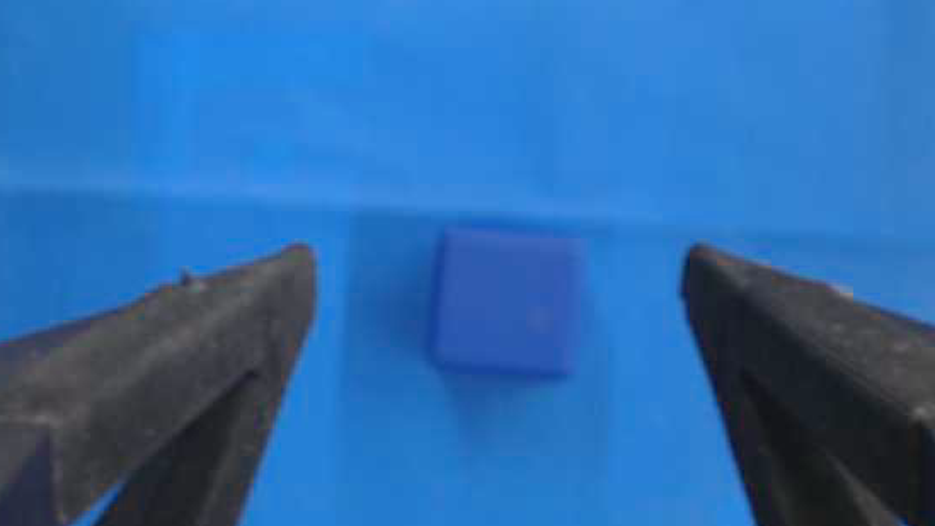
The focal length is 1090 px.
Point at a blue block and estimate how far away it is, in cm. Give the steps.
Location: (503, 302)
Edges: (430, 297), (583, 306)
Size in the image = sqrt((583 - 430)^2 + (306 - 297)^2) = 153 px
Real size ≈ 4.1 cm
Distance = focal length * real size / size in the image = 1090 * 4.1 / 153 = 29.2 cm
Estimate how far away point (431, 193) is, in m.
0.331
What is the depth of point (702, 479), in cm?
32.3
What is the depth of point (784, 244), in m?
0.331
